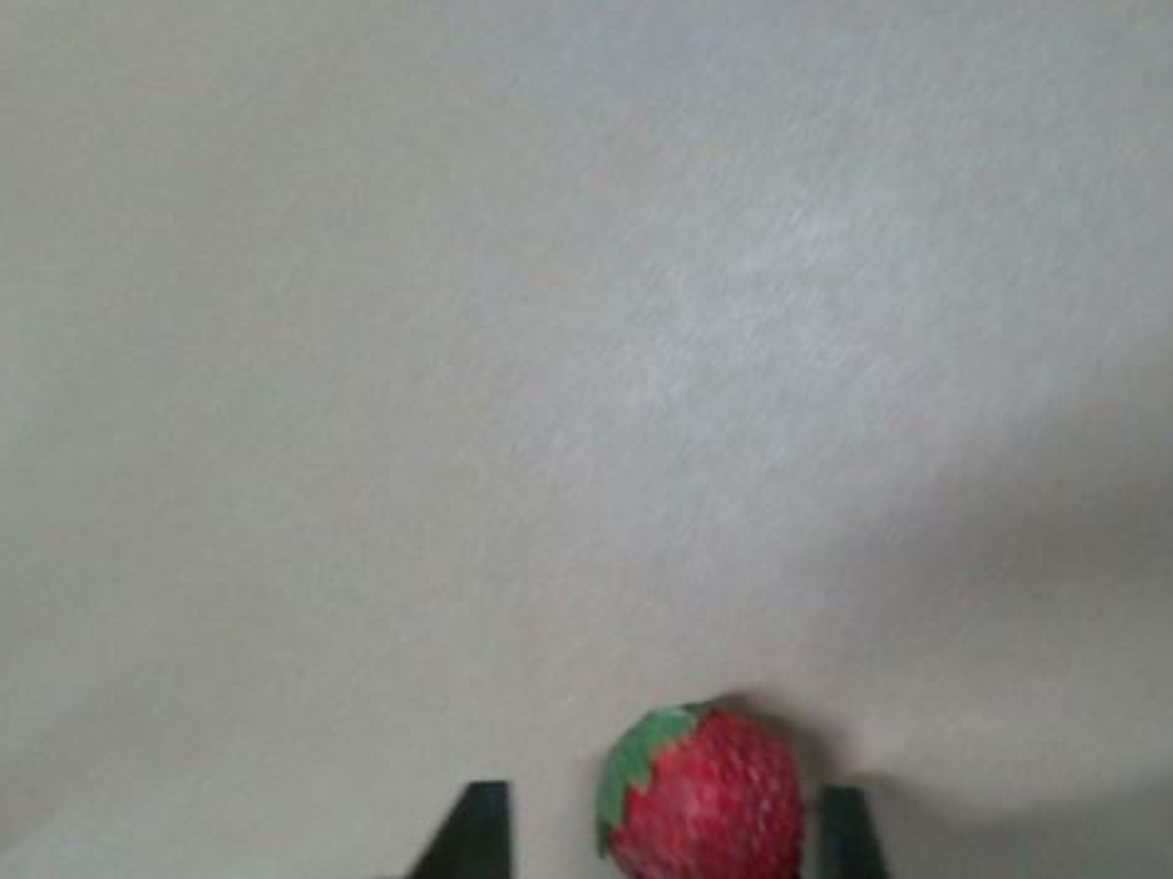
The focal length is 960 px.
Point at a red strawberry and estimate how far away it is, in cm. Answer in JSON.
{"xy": [702, 806], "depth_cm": 14.8}
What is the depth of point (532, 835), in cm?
18.3
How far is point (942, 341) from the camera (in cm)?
15.1
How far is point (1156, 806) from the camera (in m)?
0.15
